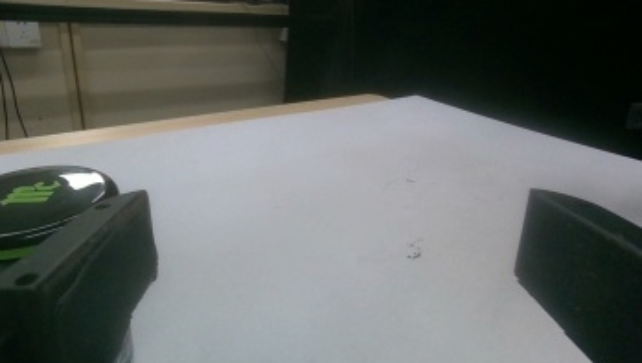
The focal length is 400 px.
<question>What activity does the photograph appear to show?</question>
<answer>Possibly a tabletop manipulation task</answer>
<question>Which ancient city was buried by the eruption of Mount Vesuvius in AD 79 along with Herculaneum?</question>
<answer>Pompeii</answer>
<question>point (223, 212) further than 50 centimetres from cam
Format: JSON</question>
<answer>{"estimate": false}</answer>
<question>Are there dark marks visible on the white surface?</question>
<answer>Yes</answer>
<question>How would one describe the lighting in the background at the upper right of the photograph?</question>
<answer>Very dark</answer>
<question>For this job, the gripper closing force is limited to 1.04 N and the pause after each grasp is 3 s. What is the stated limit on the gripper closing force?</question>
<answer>1.04 N</answer>
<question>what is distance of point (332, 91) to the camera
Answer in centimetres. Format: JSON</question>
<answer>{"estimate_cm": 164.7}</answer>
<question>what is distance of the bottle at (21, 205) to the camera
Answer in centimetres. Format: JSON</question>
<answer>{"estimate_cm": 9.4}</answer>
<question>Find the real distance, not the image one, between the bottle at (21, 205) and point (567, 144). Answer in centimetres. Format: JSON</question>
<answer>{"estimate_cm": 65.0}</answer>
